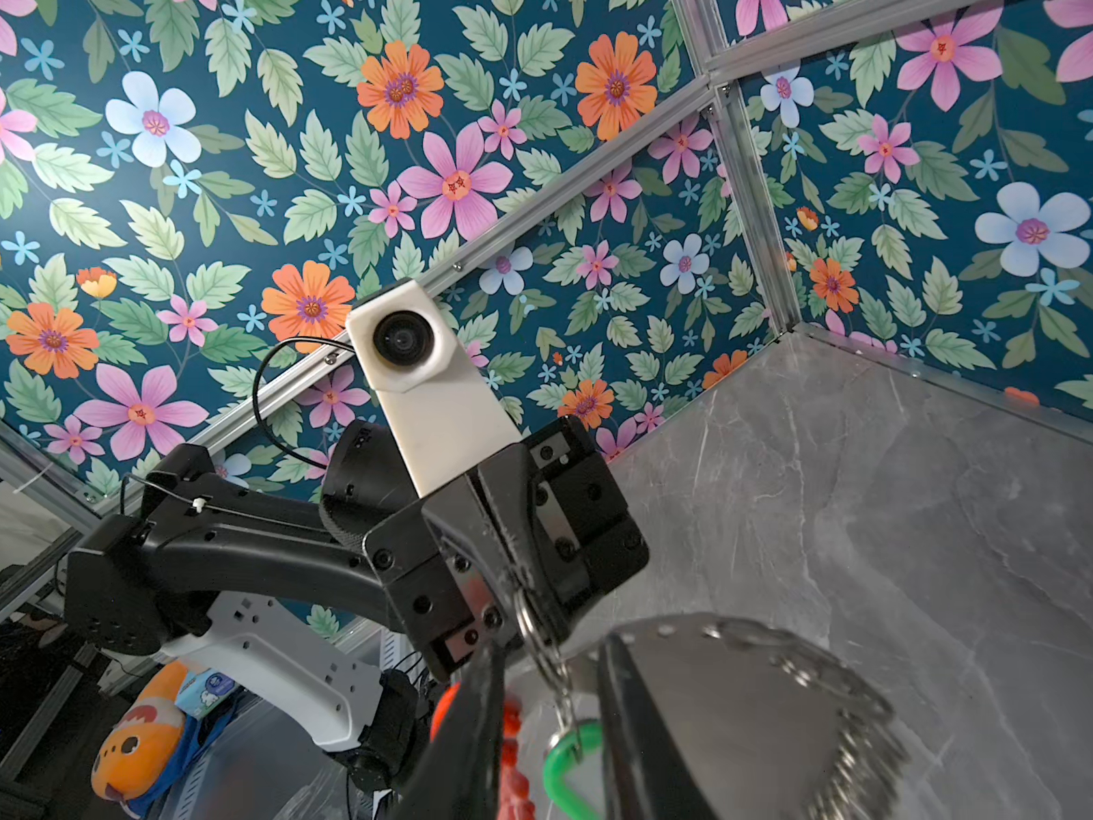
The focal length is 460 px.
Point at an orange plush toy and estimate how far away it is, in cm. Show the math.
Location: (144, 739)
Edge pixels: (121, 717), (175, 753)
Size in the image = √((175 − 121)² + (753 − 717)²) = 65 px
Real size ≈ 10.4 cm
Depth = focal length × real size ÷ size in the image = 460 × 10.4 ÷ 65 = 73.6 cm
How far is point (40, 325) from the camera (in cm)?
55.4
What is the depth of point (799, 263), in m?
0.73
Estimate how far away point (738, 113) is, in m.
0.66
